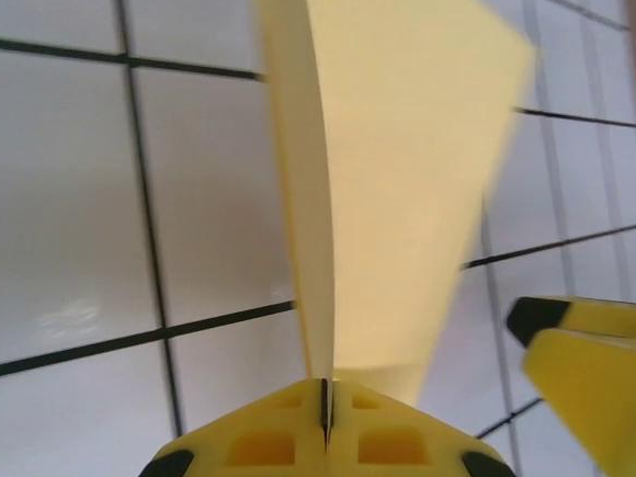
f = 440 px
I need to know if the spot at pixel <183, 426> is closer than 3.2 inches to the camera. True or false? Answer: false
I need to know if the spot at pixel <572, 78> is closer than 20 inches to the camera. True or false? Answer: true
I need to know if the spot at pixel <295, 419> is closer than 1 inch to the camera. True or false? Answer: false
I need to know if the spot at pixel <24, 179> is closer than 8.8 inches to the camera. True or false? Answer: true
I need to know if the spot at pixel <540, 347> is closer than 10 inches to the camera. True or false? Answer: true
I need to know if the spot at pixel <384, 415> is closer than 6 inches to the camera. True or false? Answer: true
